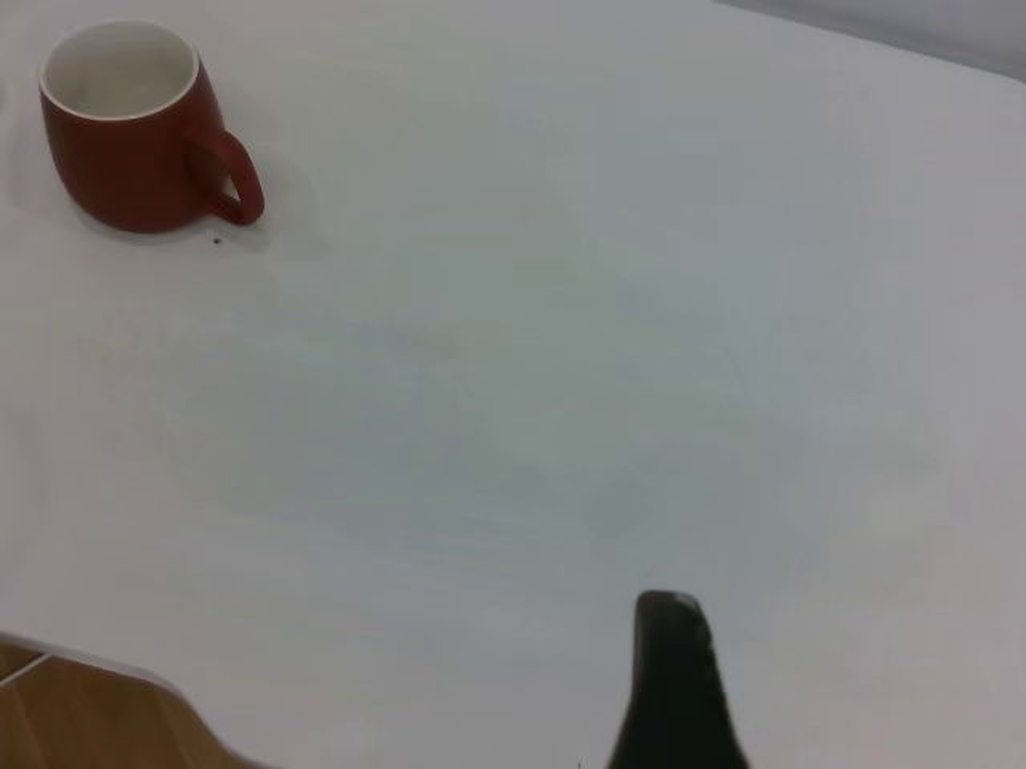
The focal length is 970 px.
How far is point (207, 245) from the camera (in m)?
0.569
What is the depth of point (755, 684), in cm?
46.6
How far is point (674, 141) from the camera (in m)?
0.645
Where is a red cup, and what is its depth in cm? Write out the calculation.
Location: (145, 151)
Edges: (61, 178), (215, 102)
Size in the image = sqrt((215 - 61)^2 + (178 - 102)^2) = 172 px
Physical size: about 9.3 cm
Depth = focal length * physical size / size in the image = 970 * 9.3 / 172 = 52.4 cm
